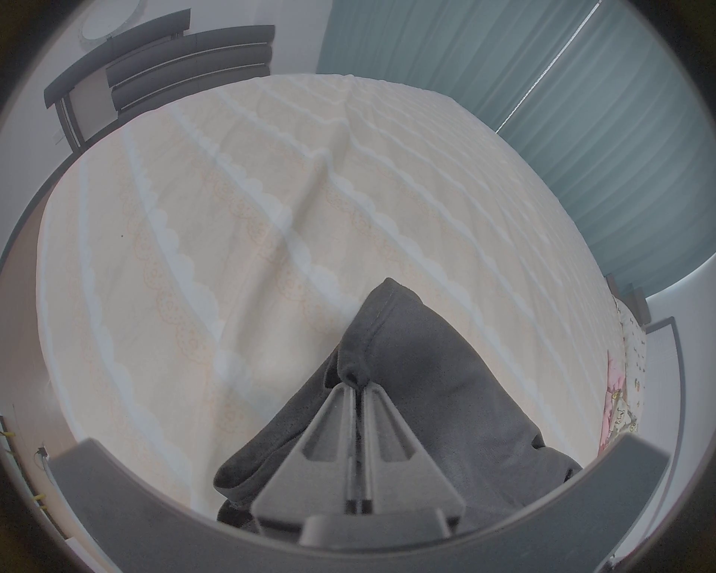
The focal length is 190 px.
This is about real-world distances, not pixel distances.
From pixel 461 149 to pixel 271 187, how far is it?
0.385m

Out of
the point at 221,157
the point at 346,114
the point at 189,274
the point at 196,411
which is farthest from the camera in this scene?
the point at 346,114

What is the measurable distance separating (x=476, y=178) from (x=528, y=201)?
0.727 feet

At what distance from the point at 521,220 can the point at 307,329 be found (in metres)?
0.397

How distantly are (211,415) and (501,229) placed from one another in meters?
0.357

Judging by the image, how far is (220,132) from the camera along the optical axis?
0.516 feet

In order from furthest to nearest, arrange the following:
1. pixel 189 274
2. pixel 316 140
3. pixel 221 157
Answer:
pixel 316 140
pixel 221 157
pixel 189 274

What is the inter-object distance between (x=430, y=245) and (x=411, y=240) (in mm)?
22

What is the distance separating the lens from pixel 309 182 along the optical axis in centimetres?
15.3

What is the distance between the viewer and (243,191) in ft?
0.443

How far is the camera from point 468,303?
16.0 cm

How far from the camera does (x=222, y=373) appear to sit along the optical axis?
87mm

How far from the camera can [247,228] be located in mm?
124

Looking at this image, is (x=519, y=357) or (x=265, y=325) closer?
(x=265, y=325)

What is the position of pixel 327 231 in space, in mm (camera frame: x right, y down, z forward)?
(-23, -41, 144)

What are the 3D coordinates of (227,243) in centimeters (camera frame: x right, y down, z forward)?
(-8.9, -2.9, 11.6)

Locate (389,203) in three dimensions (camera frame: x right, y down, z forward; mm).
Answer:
(31, -79, 176)

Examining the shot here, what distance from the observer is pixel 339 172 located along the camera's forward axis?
0.571 feet

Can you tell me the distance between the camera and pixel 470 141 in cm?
38.2

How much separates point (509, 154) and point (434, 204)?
721mm

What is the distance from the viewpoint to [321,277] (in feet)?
0.422

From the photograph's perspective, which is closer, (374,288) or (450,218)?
(374,288)

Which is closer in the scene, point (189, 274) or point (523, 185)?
point (189, 274)
